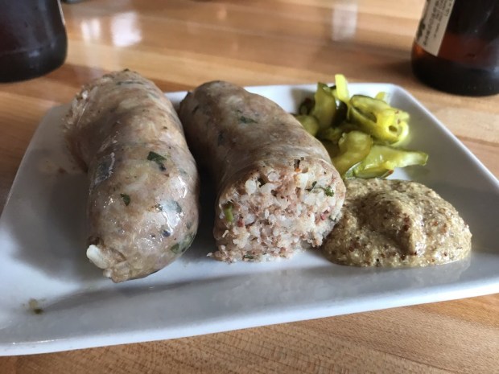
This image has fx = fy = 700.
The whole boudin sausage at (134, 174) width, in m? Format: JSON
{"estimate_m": 0.036}
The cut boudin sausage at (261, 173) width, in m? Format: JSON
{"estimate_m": 0.042}
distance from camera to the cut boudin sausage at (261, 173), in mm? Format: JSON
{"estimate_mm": 238}
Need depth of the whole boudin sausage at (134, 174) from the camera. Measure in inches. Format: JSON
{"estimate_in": 9.2}
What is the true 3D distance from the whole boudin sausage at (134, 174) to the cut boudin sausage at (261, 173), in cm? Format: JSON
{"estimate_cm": 4.3}
